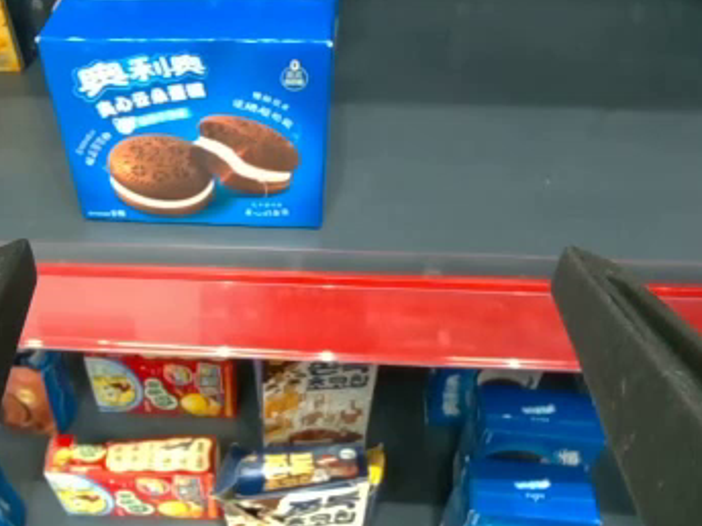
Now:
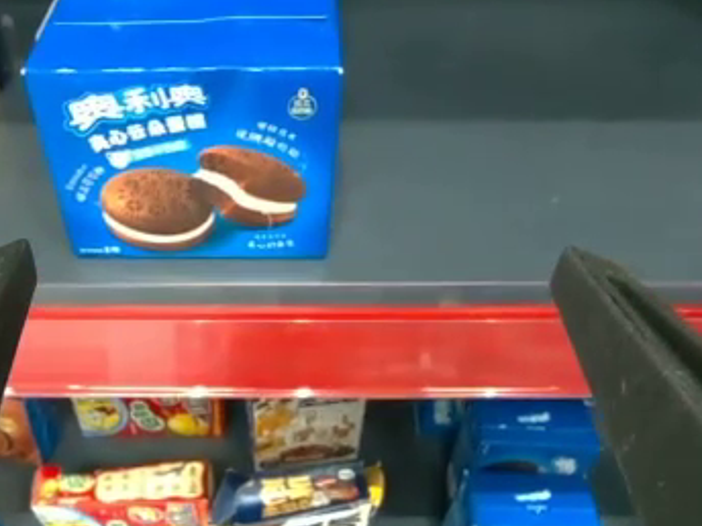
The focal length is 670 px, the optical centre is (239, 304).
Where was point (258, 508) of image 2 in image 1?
[259, 482]
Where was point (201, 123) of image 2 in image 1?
[200, 92]
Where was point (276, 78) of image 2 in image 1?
[269, 50]
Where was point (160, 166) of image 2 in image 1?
[162, 132]
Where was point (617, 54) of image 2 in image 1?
[627, 46]
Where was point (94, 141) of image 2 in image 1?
[102, 107]
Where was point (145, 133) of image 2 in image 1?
[149, 100]
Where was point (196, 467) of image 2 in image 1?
[204, 443]
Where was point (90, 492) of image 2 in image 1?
[101, 461]
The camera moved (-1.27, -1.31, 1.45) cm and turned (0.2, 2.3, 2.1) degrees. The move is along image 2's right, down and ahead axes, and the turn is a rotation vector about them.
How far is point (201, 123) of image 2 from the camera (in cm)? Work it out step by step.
In image 1: (200, 92)
Lens distortion: small
Without the rotation = (200, 92) rotated by (-0.2, -2.3, -2.1) degrees = (165, 96)
Shift in x = 165 - 201 = -36 px
Pixels from centre = 165 - 239 = -74 px
Depth = (focal length * move right - pixels from centre * move ahead) / shift = (670 * (-1.27) - (-74) * 1.45) / (-36) = (-850.9 - (-107.3)) / (-36) = -743.6 / (-36) = 20.7 cm
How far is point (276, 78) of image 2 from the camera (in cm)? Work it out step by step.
In image 1: (269, 50)
Lens distortion: small
Without the rotation = (269, 50) rotated by (-0.2, -2.3, -2.1) degrees = (233, 52)
Shift in x = 233 - 276 = -43 px
Pixels from centre = 233 - 239 = -6 px
Depth = (focal length * move right - pixels from centre * move ahead) / shift = (670 * (-1.27) - (-6) * 1.45) / (-43) = (-850.9 - (-8.7)) / (-43) = -842.2 / (-43) = 19.6 cm
